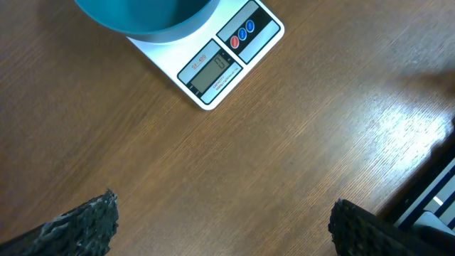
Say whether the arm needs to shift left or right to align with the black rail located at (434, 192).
Right for the black rail located at (434, 192).

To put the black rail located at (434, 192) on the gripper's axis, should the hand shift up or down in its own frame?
It's down.

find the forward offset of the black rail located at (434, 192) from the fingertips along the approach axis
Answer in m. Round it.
Approximately 0.15 m.

